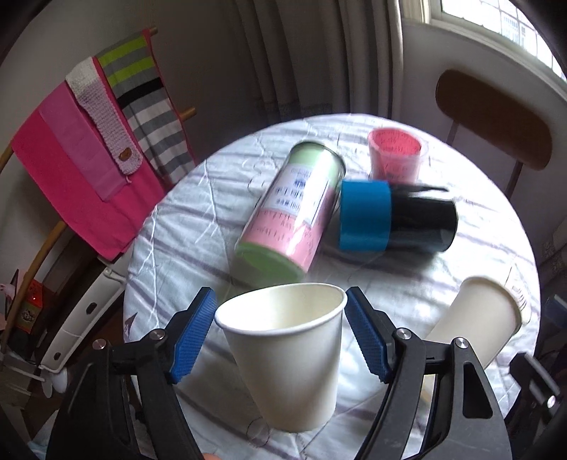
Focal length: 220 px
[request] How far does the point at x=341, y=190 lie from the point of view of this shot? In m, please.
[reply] 0.175 m
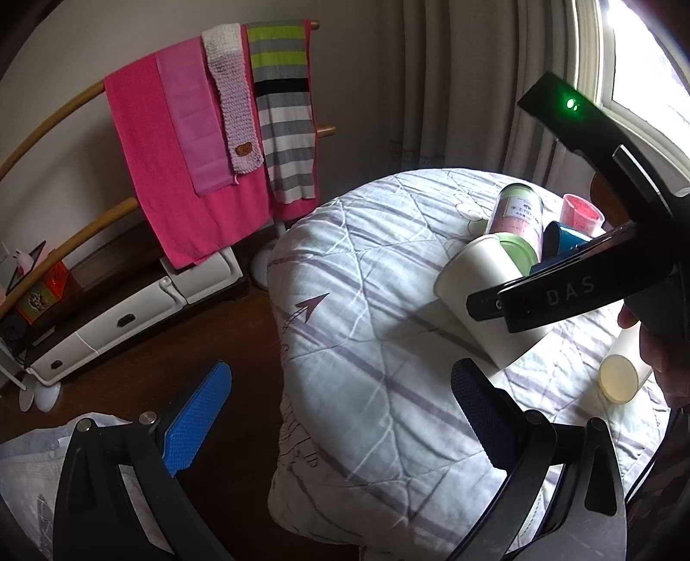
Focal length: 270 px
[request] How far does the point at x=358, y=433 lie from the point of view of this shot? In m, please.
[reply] 0.158 m
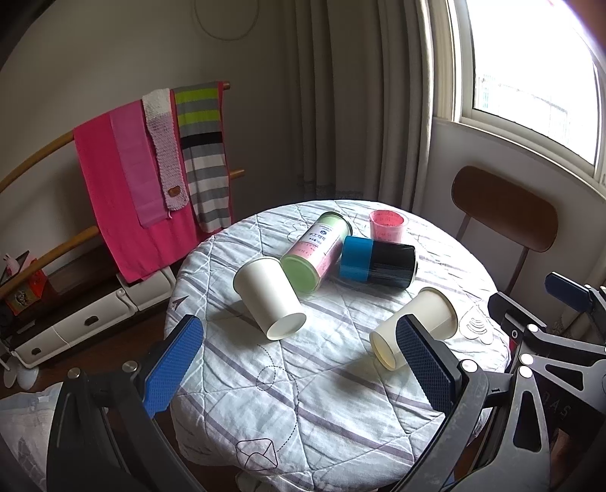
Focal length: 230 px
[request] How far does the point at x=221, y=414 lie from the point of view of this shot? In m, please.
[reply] 0.193 m
